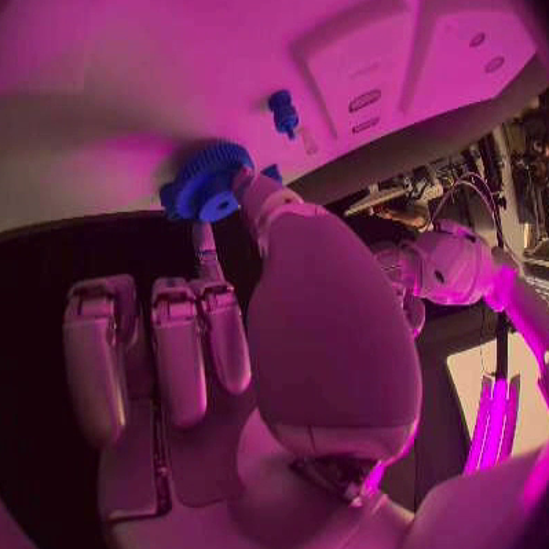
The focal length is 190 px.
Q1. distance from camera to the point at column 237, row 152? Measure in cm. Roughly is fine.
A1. 11 cm

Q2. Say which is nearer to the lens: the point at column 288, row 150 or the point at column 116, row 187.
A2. the point at column 116, row 187

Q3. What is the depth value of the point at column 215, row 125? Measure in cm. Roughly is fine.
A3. 9 cm

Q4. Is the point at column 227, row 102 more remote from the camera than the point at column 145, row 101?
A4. yes

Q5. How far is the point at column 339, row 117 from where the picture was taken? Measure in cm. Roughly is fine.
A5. 11 cm

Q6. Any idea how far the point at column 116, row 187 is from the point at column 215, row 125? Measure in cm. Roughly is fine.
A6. 8 cm

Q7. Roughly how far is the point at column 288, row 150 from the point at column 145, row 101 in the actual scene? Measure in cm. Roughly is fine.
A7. 12 cm

